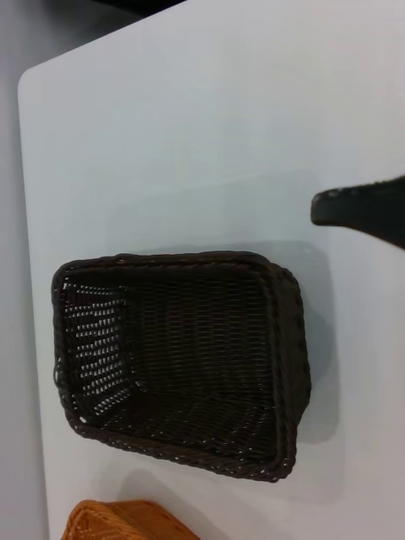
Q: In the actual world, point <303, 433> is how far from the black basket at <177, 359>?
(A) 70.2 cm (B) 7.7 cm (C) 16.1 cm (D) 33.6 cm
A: C
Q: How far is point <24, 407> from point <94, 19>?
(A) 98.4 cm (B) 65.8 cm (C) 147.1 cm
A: B
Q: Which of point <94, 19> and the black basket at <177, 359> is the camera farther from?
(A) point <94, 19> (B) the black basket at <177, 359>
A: A
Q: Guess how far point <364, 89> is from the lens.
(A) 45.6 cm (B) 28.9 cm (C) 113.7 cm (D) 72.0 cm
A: A
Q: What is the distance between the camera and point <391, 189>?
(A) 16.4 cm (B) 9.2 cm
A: B
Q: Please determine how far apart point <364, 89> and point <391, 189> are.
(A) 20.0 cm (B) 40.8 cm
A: B
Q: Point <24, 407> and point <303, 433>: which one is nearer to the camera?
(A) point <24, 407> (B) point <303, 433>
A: B
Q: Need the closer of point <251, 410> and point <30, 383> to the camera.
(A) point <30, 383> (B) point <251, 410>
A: B
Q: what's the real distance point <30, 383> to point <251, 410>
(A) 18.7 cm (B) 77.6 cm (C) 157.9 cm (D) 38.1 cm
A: D
